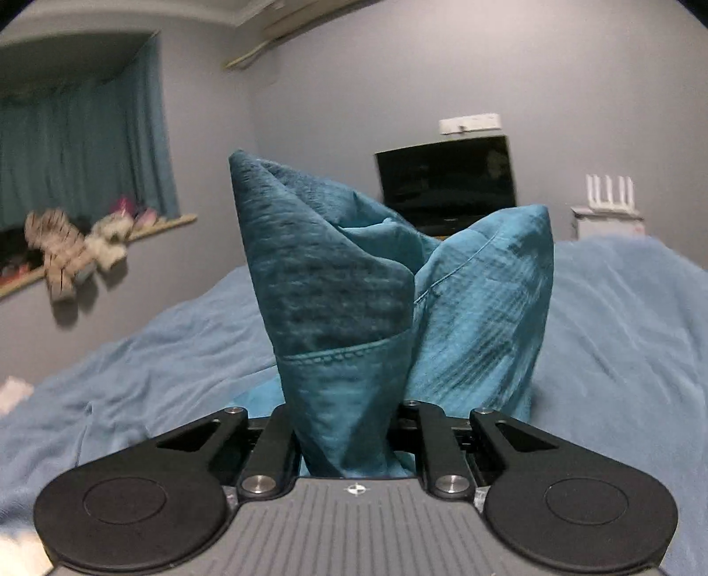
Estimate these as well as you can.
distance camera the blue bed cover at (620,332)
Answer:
0.39 m
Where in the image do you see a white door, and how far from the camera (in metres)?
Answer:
This image doesn't seem to have a white door in it.
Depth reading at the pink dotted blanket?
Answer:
I can't answer that: there isn't a pink dotted blanket in the photo.
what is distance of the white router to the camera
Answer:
1.26 m
